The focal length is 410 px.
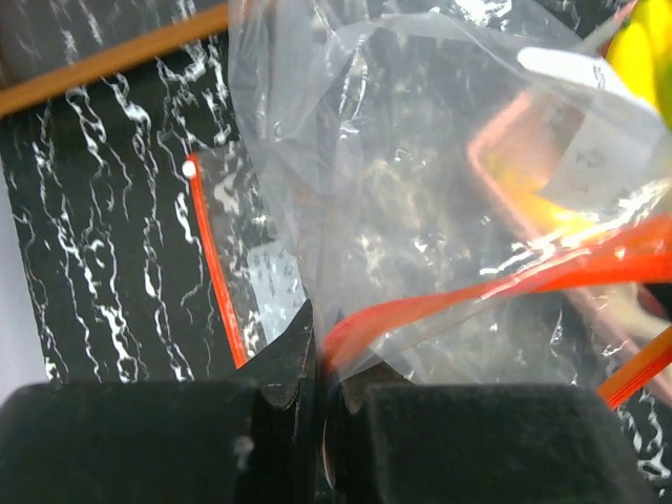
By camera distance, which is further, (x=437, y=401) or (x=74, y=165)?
(x=74, y=165)

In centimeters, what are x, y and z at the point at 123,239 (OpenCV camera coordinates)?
(-22.4, -1.6, 44.8)

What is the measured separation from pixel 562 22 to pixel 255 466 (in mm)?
467

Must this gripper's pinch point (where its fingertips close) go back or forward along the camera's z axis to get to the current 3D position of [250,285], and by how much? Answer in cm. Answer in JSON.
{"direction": "forward", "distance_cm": 27.8}

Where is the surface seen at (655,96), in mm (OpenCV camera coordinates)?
(231, -112, 287)

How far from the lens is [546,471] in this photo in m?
0.029

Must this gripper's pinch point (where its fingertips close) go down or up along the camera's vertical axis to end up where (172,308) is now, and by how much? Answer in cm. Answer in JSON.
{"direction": "down", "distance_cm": 3.9}

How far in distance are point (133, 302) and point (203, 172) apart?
0.528ft

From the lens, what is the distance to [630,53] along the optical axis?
0.274m

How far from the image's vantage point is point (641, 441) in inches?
14.72

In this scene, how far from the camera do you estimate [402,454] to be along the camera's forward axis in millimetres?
29

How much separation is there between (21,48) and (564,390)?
614mm

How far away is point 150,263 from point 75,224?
102mm

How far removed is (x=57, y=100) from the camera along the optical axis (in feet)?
1.502

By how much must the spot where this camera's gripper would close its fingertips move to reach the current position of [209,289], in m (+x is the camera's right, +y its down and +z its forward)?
(-0.123, 0.018, 0.285)

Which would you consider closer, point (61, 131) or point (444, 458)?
point (444, 458)

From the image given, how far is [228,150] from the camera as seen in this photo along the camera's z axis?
429mm

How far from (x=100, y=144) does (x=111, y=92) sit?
0.058 m

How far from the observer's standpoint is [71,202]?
457 millimetres

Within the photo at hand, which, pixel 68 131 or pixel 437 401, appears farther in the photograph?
pixel 68 131

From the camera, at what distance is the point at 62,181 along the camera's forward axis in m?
0.458

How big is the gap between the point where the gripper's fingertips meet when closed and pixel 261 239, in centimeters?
28.4

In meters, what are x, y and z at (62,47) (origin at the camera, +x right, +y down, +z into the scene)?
(-0.297, -0.231, 0.454)

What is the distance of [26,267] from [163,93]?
25.3 cm

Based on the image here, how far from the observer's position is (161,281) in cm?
44.2
